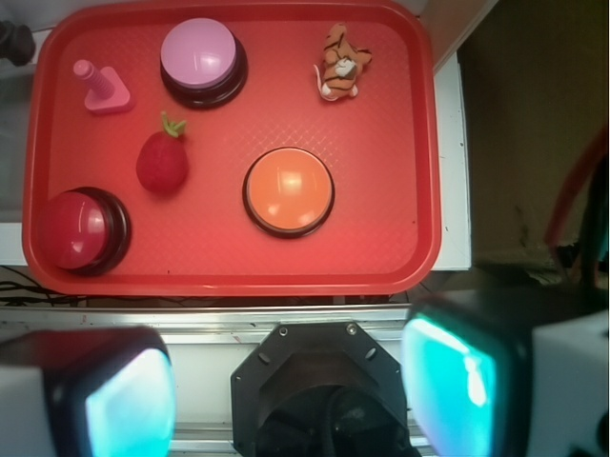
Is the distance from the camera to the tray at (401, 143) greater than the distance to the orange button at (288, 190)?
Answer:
yes
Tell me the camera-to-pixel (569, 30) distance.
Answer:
22 centimetres
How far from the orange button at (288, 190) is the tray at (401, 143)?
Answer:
14 centimetres
